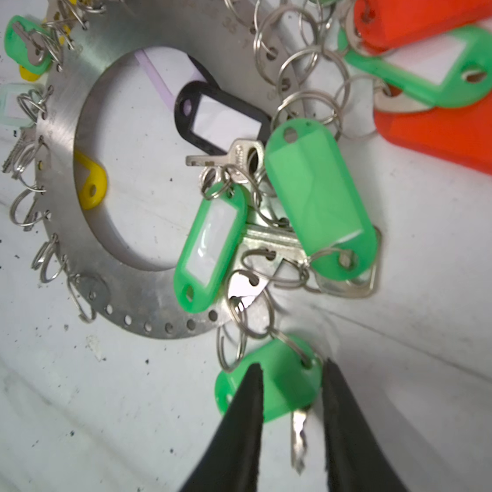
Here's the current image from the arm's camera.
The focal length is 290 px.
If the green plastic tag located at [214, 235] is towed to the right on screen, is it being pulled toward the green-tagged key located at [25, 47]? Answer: no
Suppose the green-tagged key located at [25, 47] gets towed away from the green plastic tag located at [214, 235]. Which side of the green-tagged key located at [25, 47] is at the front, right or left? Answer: left
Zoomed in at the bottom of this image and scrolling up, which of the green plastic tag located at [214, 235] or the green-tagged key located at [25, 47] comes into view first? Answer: the green plastic tag
